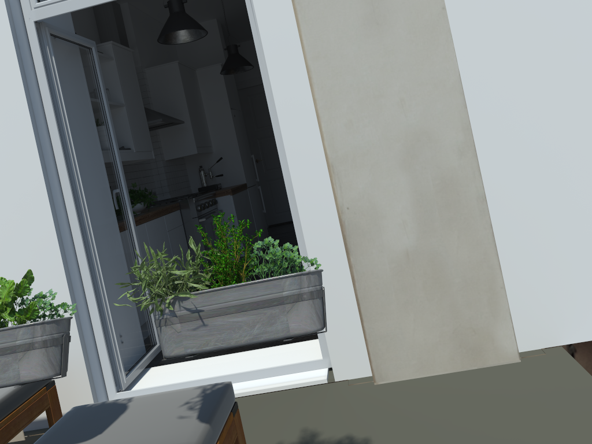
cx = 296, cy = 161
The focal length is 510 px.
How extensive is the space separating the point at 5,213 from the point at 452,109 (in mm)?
2216

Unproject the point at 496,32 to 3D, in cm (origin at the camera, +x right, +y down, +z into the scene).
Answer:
(89, -57, 225)

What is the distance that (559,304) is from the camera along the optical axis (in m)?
2.27

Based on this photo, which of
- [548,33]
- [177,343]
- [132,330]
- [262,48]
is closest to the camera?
[177,343]

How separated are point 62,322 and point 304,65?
1.46 m

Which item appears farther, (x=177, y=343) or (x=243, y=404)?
(x=243, y=404)

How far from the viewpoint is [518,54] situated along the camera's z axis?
225cm

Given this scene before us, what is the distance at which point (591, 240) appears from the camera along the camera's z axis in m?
2.24

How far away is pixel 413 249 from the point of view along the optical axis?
2240 millimetres

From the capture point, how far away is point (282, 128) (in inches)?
93.7

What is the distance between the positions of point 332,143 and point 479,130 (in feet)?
2.17

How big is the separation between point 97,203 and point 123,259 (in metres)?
1.63

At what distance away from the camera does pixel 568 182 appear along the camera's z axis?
2242 mm

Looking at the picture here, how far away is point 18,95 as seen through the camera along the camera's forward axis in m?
2.52

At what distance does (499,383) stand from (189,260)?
1476 millimetres

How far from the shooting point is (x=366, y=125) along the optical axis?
7.36 feet

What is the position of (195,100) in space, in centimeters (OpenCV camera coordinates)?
(-117, -71, 596)

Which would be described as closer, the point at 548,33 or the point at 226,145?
the point at 548,33

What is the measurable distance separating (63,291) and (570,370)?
91.4 inches

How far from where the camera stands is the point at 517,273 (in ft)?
7.48

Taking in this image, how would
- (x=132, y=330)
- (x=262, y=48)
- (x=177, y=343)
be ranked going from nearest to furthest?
(x=177, y=343) → (x=262, y=48) → (x=132, y=330)

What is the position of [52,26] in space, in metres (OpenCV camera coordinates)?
(-1.33, -0.74, 2.78)
